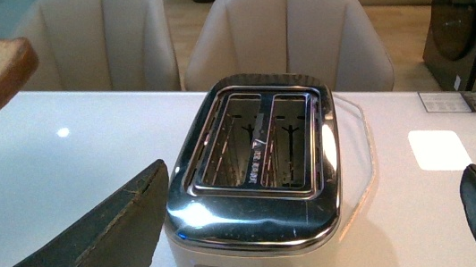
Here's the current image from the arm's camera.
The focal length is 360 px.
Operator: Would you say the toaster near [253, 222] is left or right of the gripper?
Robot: left
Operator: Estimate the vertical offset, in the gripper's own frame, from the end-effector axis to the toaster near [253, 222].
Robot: down 15 centimetres
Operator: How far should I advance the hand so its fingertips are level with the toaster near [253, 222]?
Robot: 11 centimetres
